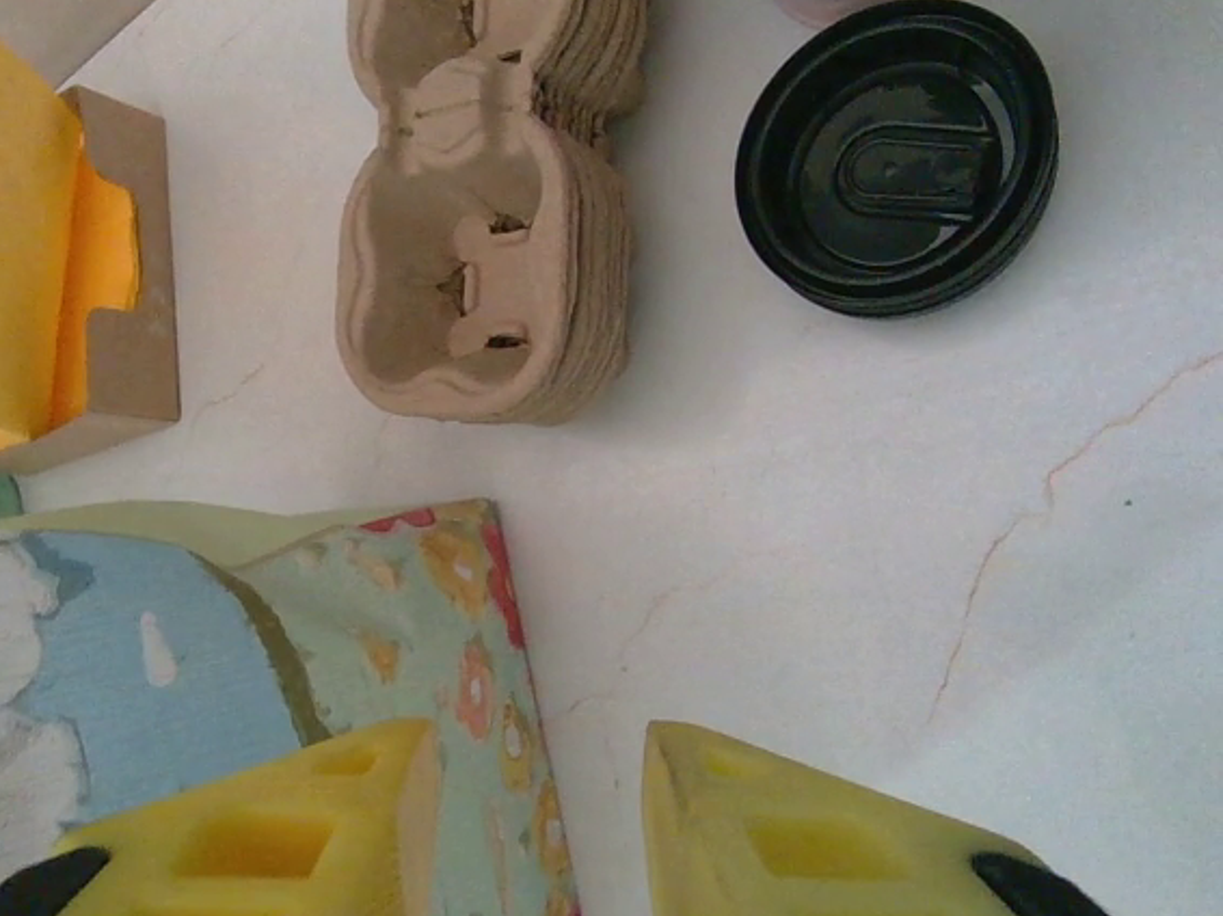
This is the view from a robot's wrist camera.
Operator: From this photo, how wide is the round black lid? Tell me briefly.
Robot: That'd be about 3.6 inches.
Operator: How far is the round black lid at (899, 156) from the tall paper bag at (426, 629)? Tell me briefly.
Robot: Looks like 8.7 inches.
